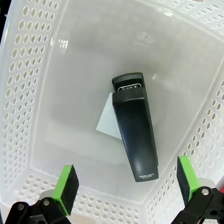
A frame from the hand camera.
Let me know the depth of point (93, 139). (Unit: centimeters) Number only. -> 22.4
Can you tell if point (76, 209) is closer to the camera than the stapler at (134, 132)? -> no
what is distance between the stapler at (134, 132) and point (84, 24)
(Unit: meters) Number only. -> 0.119
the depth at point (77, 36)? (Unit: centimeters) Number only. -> 17.8
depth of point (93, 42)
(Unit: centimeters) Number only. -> 18.0
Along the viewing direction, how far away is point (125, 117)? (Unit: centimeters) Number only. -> 15.4
